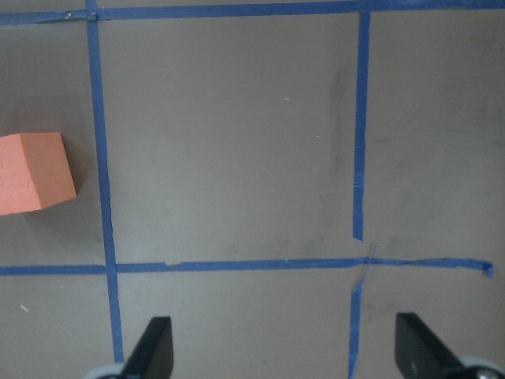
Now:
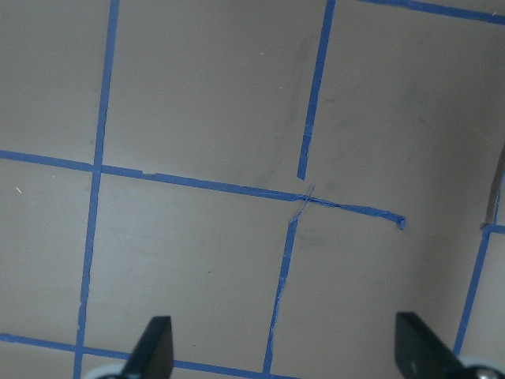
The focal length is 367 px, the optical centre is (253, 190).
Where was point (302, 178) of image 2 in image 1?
[360, 238]
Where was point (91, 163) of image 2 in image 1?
[103, 263]
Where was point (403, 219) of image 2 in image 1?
[490, 265]
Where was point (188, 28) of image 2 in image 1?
[190, 84]
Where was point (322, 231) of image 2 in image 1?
[393, 296]
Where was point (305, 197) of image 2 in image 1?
[367, 260]
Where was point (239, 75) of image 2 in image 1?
[263, 129]
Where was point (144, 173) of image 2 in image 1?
[168, 264]
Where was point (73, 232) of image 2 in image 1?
[98, 345]
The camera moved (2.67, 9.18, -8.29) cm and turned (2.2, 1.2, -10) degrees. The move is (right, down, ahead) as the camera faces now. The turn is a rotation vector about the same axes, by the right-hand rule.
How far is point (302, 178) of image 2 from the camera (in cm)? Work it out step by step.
Same point in image 1: (360, 238)
Lens distortion: small
With the camera's turn undone = (360, 238) rotated by (-2.2, -1.2, 10) degrees = (341, 269)
Shift in y = 269 - 178 = 91 px
Pixels from centre = 269 - 190 = 79 px
Depth = (focal length × move down - pixels from centre × move ahead) / shift = (367 × 9.18 - 79 × (-8.29)) / 91 = (3369.06 - (-654.91)) / 91 = 4023.97 / 91 = 44.2 cm
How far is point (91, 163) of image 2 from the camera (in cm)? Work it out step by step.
Same point in image 1: (103, 263)
Lens distortion: small
With the camera's turn undone = (103, 263) rotated by (-2.2, -1.2, 10) degrees = (81, 250)
Shift in y = 250 - 163 = 87 px
Pixels from centre = 250 - 190 = 60 px
Depth = (focal length × move down - pixels from centre × move ahead) / shift = (367 × 9.18 - 60 × (-8.29)) / 87 = (3369.06 - (-497.4)) / 87 = 3866.46 / 87 = 44.4 cm
